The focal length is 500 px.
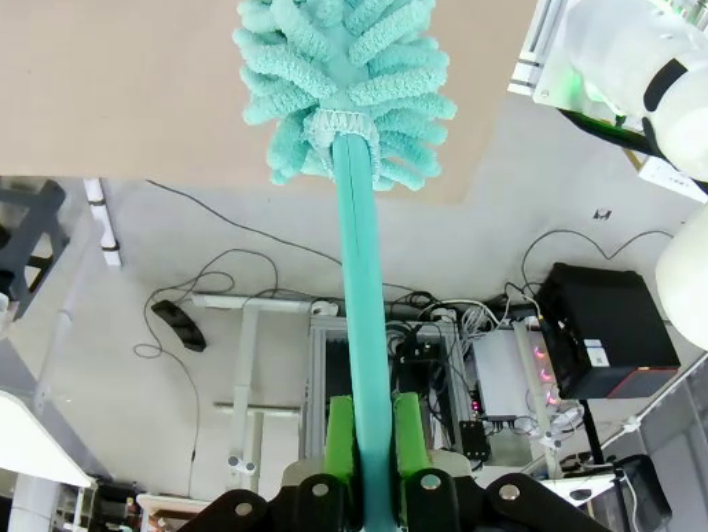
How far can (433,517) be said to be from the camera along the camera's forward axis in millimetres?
88

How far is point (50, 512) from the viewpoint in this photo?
12.508ft

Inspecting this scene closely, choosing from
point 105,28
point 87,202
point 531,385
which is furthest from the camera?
point 531,385

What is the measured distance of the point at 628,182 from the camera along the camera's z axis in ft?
5.055

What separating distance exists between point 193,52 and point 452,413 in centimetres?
158.3

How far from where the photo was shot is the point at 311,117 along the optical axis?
137 mm

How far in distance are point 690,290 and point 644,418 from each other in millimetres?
3194

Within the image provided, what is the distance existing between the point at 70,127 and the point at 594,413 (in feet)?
10.240

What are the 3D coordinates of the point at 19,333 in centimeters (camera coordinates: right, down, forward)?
(-172.9, 33.9, 216.6)

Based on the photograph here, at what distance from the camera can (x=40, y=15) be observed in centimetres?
34.4

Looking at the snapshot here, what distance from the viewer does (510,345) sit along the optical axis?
6.296ft

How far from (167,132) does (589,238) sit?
1.667 m

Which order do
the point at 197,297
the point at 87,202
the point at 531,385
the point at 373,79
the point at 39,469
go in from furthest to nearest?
the point at 197,297 > the point at 531,385 > the point at 87,202 > the point at 39,469 > the point at 373,79

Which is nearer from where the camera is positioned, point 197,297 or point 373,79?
point 373,79

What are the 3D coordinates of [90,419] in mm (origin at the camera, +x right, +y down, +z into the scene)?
(-1773, 1027, 2920)

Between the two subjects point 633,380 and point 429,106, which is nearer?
point 429,106

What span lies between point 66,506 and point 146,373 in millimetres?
3029

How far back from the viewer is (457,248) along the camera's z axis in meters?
1.772

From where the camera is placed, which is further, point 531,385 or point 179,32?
point 531,385

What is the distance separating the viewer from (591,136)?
1411 millimetres

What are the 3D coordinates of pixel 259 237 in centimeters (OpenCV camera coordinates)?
(-33.3, -10.2, 173.4)

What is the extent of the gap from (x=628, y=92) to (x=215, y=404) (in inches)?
105.09

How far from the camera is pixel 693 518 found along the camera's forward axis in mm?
2107
